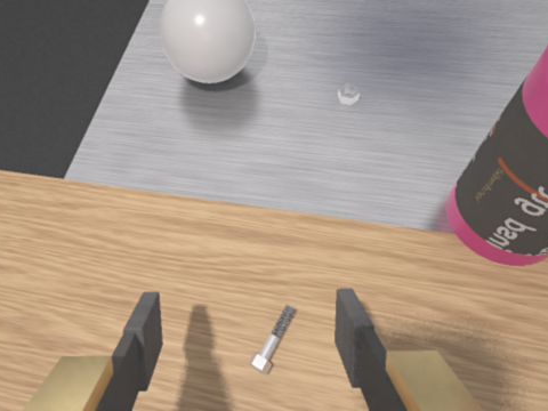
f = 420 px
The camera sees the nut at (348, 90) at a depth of 30.2 centimeters.
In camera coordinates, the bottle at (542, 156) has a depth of 17.3 centimeters.
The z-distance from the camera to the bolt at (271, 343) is 21.0 centimeters.
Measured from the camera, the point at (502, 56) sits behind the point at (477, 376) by 11.0 centimeters.
